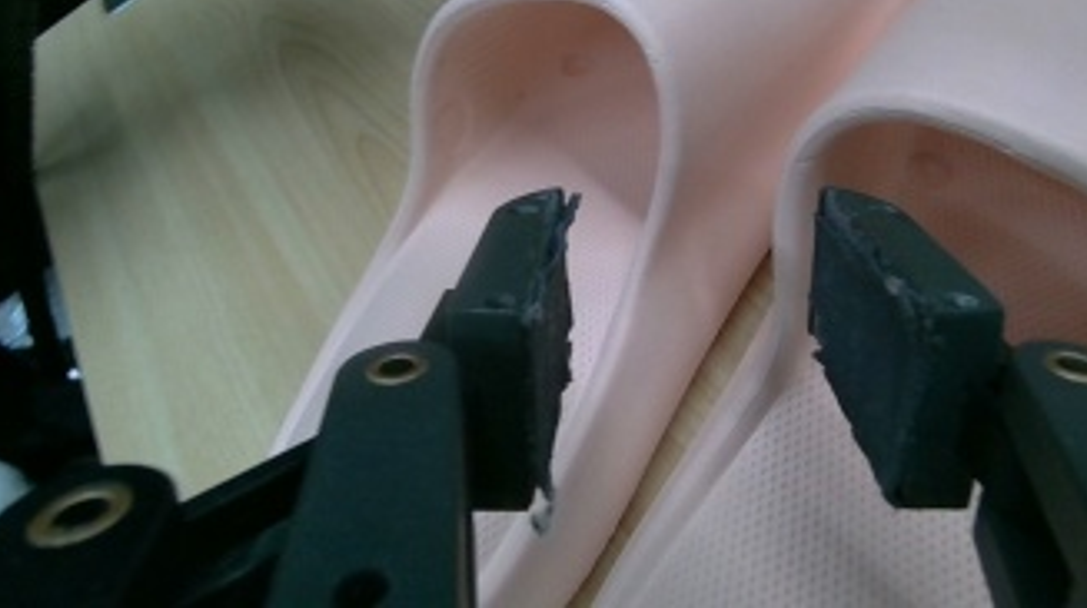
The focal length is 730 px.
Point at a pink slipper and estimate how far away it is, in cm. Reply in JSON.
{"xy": [573, 51], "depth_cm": 21.6}
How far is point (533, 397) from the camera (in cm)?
7.5
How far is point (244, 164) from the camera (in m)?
0.286
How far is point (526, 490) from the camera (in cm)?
7.7
